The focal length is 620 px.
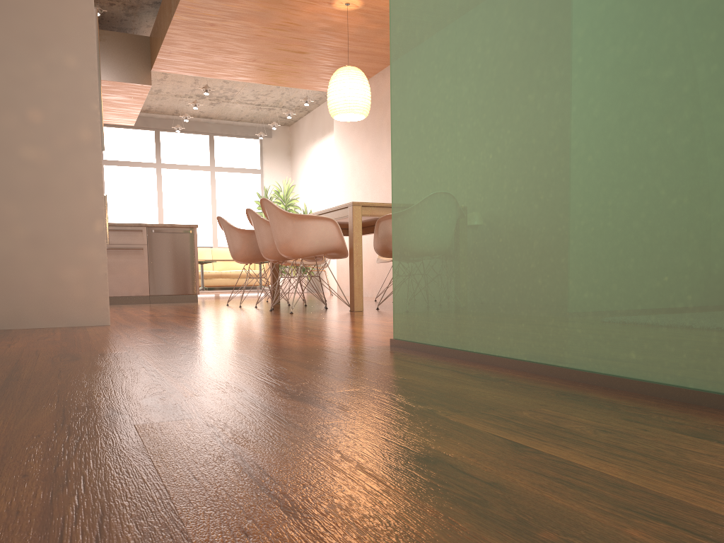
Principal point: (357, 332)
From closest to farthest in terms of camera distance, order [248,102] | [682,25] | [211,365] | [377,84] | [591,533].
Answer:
[591,533] < [682,25] < [211,365] < [377,84] < [248,102]

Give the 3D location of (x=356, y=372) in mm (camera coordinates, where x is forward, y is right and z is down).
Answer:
(1650, -2, 106)

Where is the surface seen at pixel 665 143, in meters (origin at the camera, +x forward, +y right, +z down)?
(1.21, 0.60, -0.37)

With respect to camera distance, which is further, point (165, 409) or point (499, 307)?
point (499, 307)

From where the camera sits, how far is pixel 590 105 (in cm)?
138

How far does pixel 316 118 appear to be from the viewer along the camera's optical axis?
11.6 meters

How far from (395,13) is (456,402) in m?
1.53

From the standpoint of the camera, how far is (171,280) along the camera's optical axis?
7128 millimetres

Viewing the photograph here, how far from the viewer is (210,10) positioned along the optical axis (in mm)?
5905

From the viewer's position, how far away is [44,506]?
693mm

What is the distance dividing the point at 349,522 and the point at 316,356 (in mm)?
1372

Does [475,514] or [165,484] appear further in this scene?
[165,484]

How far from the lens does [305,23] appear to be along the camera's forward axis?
623 cm

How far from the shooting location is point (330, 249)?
4712 millimetres

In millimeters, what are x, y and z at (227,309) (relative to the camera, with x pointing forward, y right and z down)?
(5407, -1128, -197)

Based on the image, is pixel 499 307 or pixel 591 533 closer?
pixel 591 533

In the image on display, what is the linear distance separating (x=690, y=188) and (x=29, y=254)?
10.9 ft

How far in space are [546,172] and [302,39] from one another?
232 inches

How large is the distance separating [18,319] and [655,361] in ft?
10.8

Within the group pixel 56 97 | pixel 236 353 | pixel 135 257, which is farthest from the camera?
pixel 135 257

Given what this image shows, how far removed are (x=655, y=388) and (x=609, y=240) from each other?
1.08ft

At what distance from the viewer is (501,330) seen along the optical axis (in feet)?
5.58

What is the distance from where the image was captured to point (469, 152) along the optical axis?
1.79m
